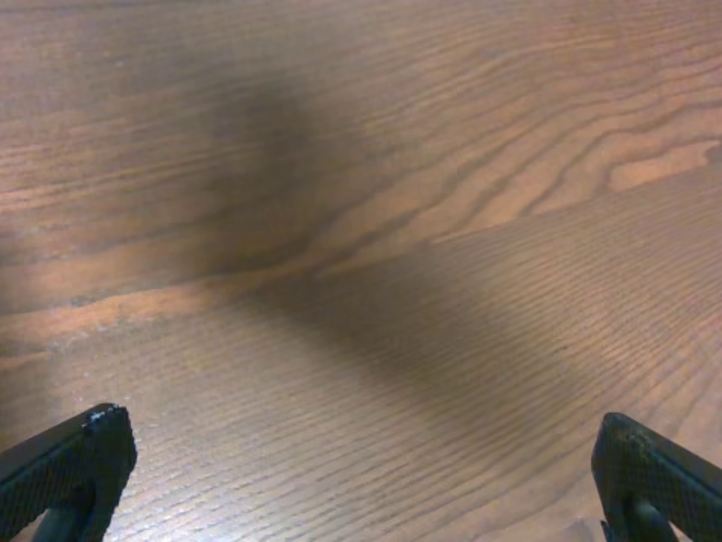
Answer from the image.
Point 116,160 or point 471,169, farther from camera?
=> Point 471,169
camera to point 184,411 distance pls
(Unit: m)
=> 0.245 meters
What's the distance to point 584,490 from the camera position, in m?
=> 0.286 meters
camera to point 424,184 longer than camera to point 209,515? (Y/N)
=> Y
